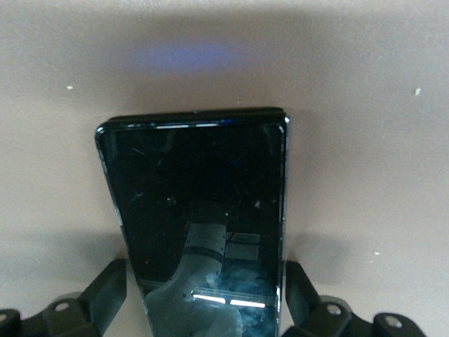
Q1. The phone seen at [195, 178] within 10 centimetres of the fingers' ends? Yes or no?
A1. yes

